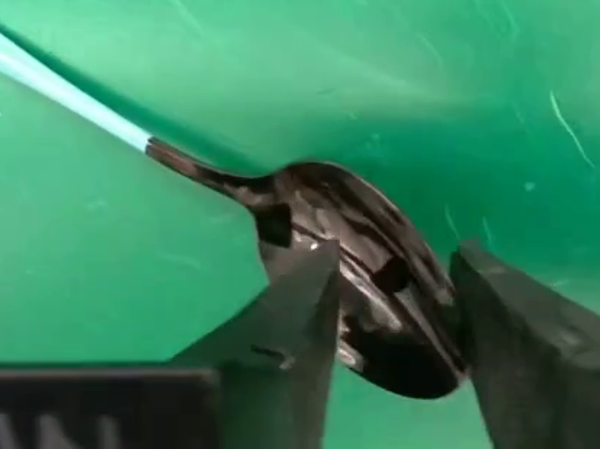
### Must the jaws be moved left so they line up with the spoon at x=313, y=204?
yes

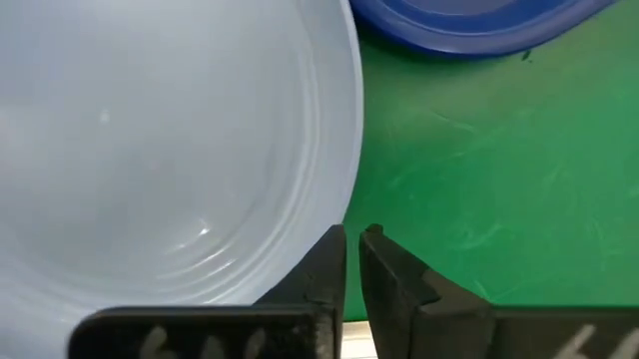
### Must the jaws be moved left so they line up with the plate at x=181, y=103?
yes

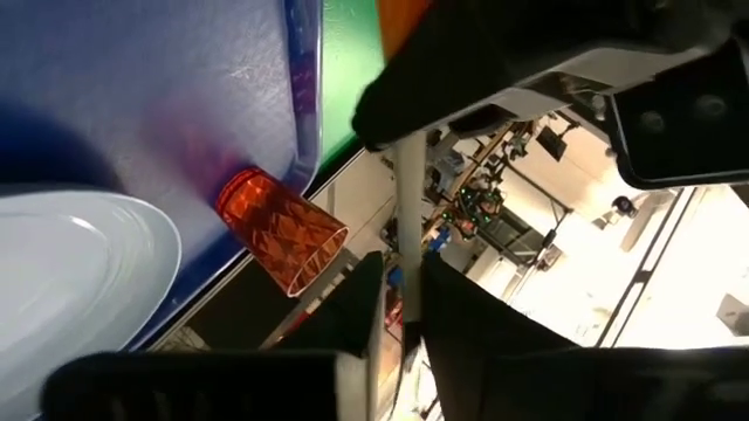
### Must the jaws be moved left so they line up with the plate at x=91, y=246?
yes

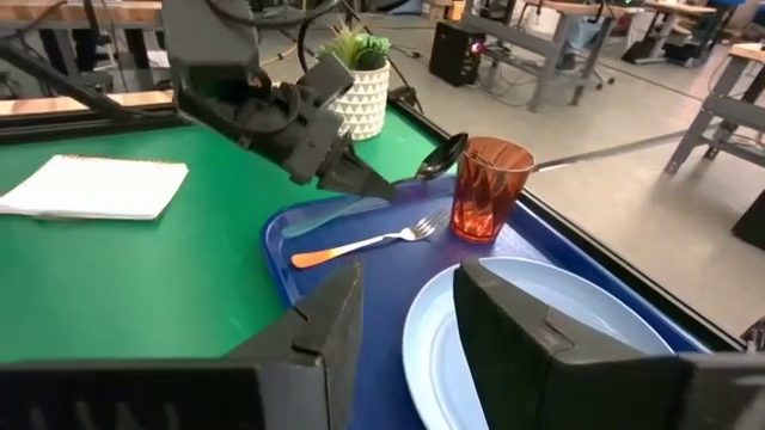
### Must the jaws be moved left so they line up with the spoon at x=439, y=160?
no

